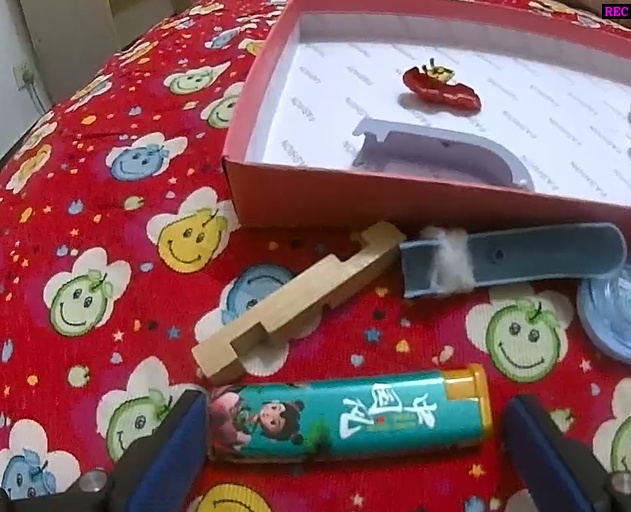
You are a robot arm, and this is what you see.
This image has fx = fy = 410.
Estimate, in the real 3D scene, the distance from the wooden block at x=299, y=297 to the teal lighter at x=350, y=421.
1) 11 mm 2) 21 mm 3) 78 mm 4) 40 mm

4

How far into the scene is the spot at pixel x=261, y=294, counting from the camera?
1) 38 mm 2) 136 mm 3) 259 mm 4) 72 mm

2

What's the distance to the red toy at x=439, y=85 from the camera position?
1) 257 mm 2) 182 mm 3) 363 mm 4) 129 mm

2

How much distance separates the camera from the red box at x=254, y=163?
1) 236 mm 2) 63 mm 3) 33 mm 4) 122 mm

4

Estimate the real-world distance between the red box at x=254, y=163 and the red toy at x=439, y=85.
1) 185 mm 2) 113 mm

2

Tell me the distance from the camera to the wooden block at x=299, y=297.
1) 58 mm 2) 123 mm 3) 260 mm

2

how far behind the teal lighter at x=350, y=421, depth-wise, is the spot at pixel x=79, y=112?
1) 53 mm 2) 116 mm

2

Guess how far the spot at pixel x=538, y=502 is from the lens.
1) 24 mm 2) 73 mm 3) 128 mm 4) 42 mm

2

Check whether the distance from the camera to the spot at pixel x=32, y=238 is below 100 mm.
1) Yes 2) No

2

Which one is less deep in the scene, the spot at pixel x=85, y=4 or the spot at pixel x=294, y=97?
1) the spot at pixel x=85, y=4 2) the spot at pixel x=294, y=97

2

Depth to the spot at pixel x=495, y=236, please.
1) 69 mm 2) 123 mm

2

